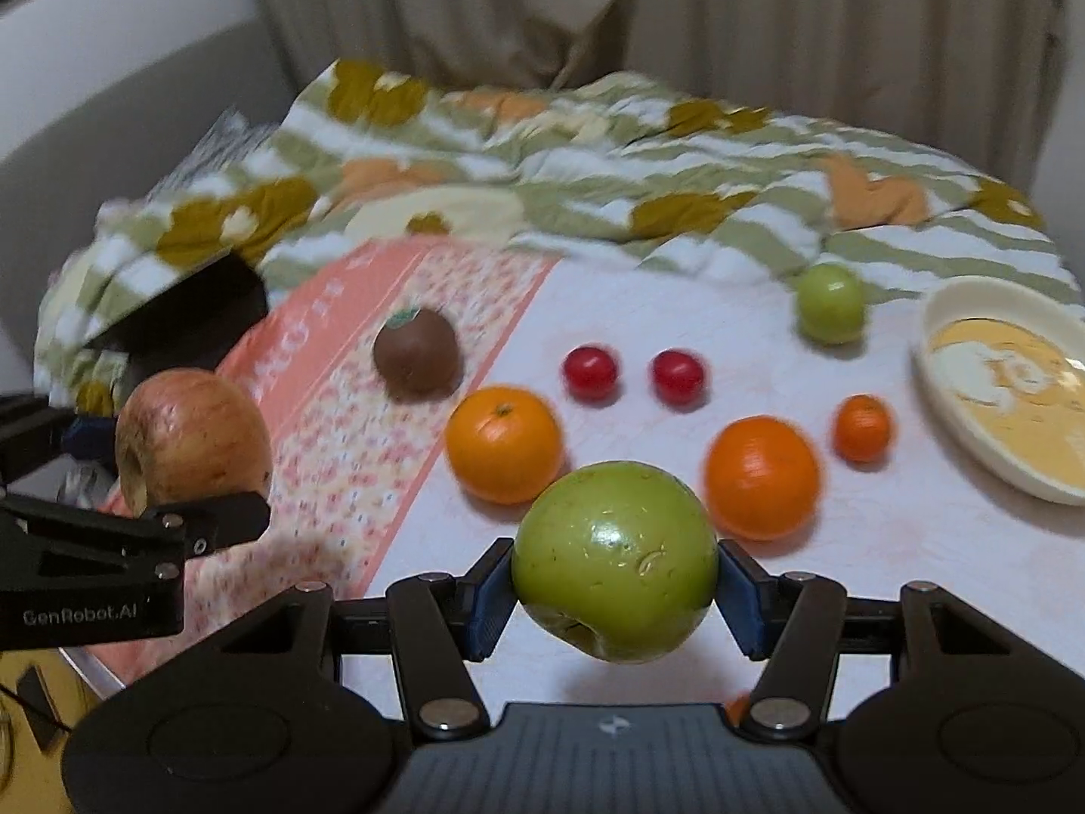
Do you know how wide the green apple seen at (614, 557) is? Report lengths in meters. 0.05
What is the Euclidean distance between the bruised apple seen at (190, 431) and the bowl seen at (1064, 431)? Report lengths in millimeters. 458
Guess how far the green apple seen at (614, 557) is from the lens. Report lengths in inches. 4
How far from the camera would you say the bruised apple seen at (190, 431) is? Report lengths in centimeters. 14
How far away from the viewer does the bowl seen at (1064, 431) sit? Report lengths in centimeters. 29
